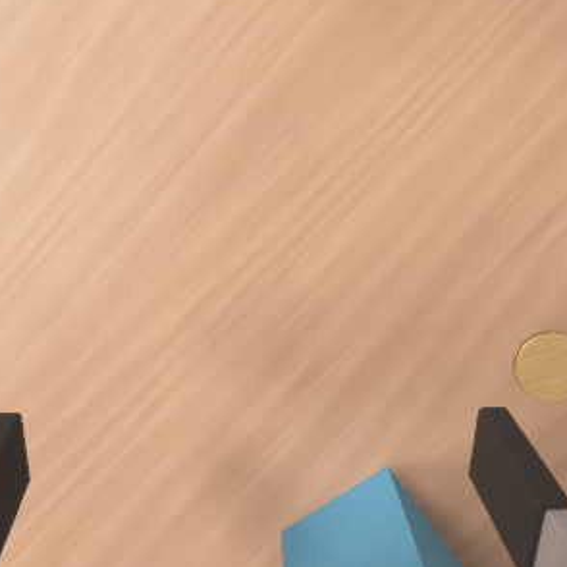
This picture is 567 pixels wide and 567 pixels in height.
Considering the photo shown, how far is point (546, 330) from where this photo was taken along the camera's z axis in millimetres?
196

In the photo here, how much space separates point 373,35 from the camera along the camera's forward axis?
0.17 m

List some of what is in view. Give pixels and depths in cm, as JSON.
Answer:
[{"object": "coin", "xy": [552, 365], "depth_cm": 19.6}]

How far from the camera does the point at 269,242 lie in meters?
0.19

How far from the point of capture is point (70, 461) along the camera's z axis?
0.20 meters

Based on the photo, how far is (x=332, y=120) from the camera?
0.18 m
